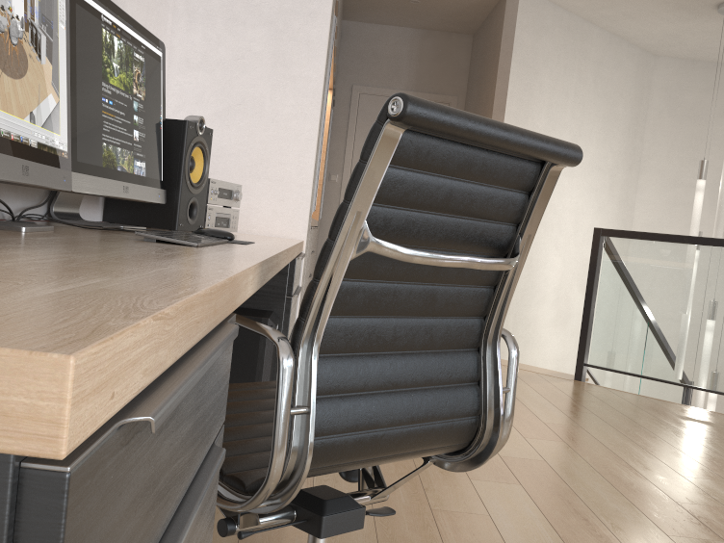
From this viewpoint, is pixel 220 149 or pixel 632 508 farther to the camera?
pixel 220 149

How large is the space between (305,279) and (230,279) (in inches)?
137

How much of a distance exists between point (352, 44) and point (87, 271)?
7397mm

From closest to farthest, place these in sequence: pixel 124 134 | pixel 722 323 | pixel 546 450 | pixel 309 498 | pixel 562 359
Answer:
pixel 309 498, pixel 124 134, pixel 546 450, pixel 722 323, pixel 562 359

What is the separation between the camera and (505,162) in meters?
1.35

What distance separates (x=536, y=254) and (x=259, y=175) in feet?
13.1

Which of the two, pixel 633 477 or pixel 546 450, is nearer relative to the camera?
pixel 633 477

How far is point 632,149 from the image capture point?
7830mm

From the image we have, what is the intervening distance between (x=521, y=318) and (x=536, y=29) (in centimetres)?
221

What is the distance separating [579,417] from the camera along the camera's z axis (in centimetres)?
435

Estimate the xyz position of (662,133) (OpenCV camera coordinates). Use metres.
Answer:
(2.76, -1.27, 7.98)

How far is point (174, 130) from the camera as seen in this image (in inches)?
98.4

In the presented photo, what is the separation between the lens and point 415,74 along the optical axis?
7868mm

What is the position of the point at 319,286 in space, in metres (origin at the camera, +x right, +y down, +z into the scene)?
(-0.06, 0.02, 1.16)

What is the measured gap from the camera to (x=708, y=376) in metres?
5.08

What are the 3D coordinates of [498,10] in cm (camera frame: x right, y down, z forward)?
(105, -202, 667)

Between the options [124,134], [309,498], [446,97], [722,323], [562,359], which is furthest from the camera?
[446,97]

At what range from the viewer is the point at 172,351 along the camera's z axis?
556 mm

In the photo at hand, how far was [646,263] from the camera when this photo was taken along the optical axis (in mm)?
5367

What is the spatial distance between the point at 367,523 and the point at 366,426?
1186 mm

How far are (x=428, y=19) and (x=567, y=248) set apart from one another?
232 centimetres

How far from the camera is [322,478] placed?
2.76 meters

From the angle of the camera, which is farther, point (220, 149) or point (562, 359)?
point (562, 359)
